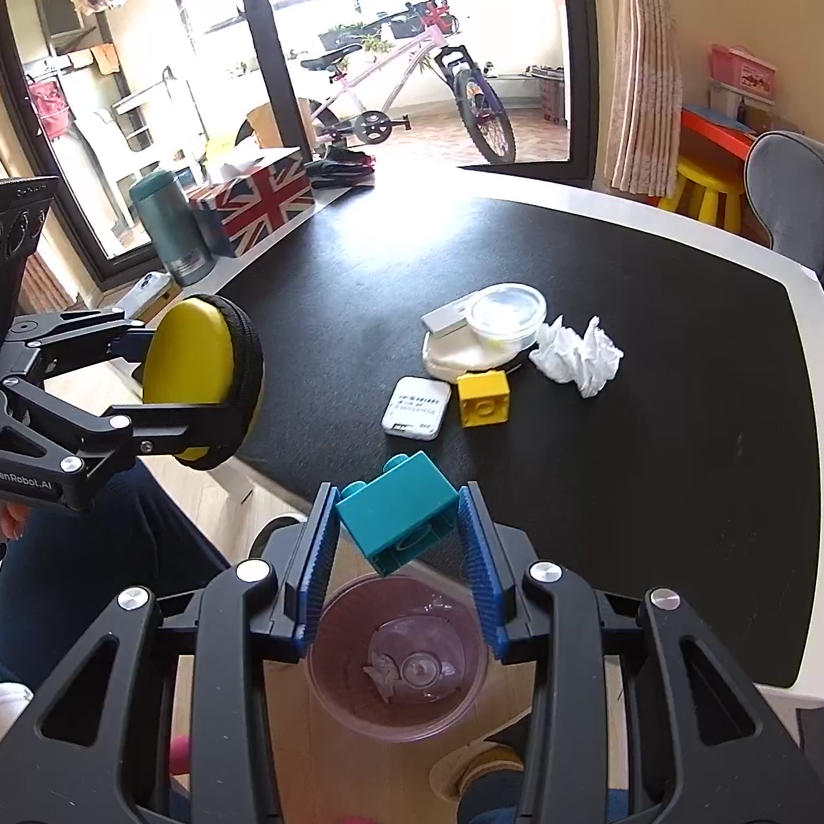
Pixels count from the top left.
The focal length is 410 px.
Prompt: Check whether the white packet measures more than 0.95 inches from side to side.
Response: Yes.

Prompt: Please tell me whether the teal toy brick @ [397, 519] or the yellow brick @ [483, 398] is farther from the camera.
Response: The yellow brick.

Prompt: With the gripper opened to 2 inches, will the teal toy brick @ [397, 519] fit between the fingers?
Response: Yes.

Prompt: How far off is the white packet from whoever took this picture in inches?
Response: 11.1 inches.

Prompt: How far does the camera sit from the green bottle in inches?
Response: 16.6 inches.

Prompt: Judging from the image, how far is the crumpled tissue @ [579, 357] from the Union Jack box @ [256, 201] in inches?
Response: 17.9 inches.

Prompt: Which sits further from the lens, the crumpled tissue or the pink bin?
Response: The pink bin.

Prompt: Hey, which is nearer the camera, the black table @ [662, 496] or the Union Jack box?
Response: The black table.

